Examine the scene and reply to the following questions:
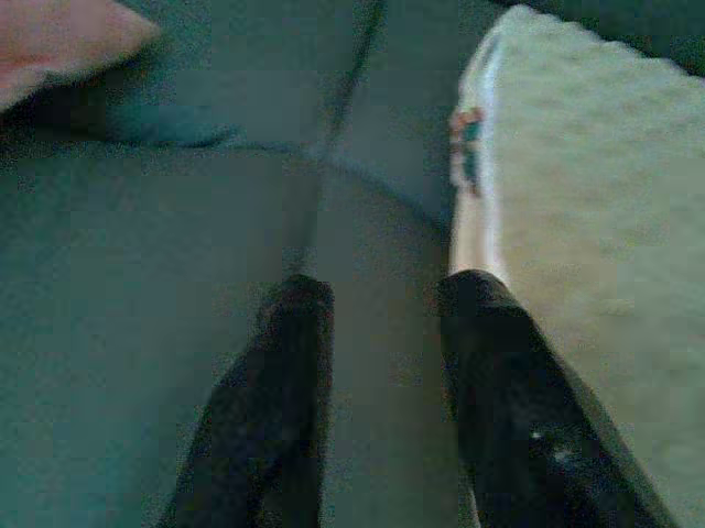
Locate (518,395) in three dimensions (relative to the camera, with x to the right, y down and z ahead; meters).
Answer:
(0.023, 0.019, 0.060)

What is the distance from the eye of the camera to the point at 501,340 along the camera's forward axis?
0.069 m

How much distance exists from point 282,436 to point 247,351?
0.057 ft

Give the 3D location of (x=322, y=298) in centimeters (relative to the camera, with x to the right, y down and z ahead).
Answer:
(-0.6, 0.8, 8.5)

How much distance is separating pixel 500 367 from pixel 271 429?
0.111 ft

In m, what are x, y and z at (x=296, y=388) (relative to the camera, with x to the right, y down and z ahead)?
(-0.008, 0.018, 0.063)

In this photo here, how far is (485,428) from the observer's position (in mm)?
66

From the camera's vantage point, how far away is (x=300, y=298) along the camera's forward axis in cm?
8.1

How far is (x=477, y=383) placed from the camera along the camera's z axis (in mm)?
68

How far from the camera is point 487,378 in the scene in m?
0.066

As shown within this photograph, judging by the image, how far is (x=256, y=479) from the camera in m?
0.056

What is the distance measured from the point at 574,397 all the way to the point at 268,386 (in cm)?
4.2

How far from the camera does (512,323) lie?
0.239ft

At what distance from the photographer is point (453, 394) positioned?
81 mm

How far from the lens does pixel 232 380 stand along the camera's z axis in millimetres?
66
